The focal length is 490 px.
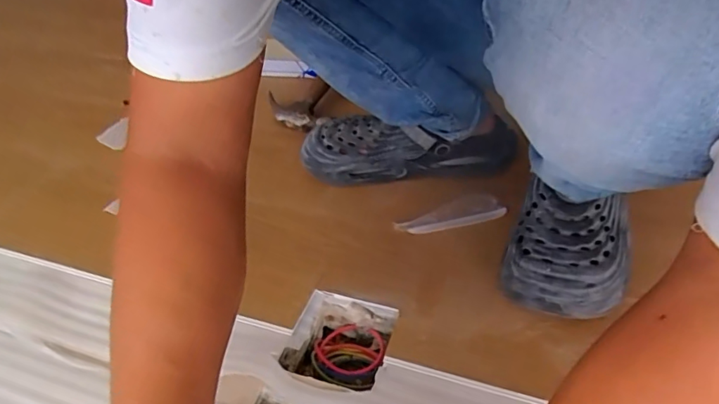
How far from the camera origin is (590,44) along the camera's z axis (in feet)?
0.631

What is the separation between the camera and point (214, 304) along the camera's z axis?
1.087ft

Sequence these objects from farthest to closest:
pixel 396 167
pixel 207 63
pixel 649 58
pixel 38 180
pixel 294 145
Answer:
pixel 38 180 → pixel 294 145 → pixel 396 167 → pixel 207 63 → pixel 649 58

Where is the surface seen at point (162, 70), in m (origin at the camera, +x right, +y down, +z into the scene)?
(-0.125, -0.084, 0.308)

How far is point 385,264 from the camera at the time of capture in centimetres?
56.6

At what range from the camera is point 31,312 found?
1.696 ft

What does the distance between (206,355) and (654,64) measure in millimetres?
290

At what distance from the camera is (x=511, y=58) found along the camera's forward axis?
0.232 metres

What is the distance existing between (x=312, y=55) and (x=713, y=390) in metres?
0.451

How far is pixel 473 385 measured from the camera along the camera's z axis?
0.429 metres

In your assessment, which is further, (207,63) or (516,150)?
(516,150)

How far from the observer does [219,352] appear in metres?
0.329

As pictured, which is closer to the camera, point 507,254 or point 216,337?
point 216,337

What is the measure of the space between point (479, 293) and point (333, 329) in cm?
17.0

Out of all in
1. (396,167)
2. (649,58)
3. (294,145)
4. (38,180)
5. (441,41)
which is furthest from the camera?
(38,180)

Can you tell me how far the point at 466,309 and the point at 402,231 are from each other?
12.7 cm

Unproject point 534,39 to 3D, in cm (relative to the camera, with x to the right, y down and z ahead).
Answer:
(7.5, -7.0, 20.9)

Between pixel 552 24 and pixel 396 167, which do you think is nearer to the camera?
pixel 552 24

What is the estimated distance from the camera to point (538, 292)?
47.3cm

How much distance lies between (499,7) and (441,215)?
15.53 inches

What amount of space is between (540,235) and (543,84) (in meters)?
0.319

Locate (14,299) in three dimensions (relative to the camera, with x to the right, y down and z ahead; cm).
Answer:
(-38.1, 10.8, 53.7)

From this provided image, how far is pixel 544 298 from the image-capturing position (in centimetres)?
47.3
